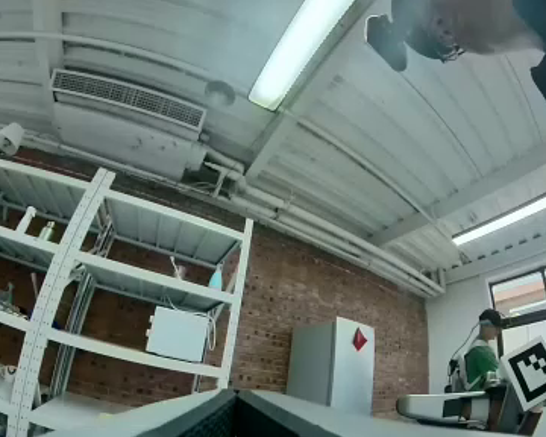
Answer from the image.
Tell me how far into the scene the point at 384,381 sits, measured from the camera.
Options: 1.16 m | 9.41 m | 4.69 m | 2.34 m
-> 2.34 m
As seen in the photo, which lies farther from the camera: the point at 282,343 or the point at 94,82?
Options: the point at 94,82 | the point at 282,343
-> the point at 282,343
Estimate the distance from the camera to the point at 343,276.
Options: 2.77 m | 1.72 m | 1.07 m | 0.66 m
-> 2.77 m
